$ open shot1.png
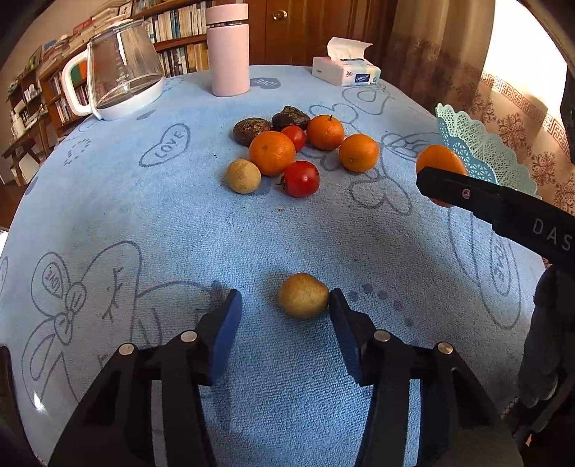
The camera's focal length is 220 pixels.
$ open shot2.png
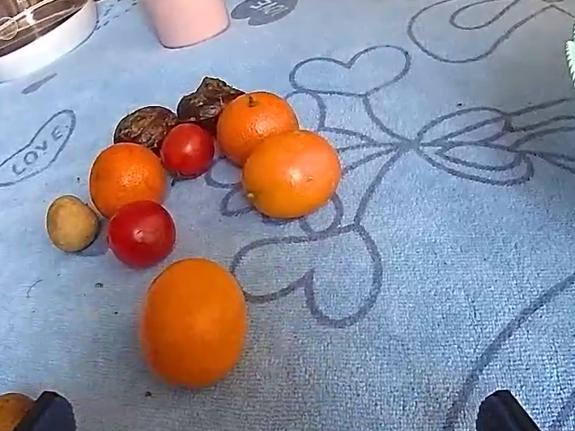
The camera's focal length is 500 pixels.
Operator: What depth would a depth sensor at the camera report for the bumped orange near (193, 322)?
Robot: The bumped orange near (193, 322) sits about 15.2 centimetres away.
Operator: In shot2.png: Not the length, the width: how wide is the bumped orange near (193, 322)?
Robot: 3.5 centimetres wide.
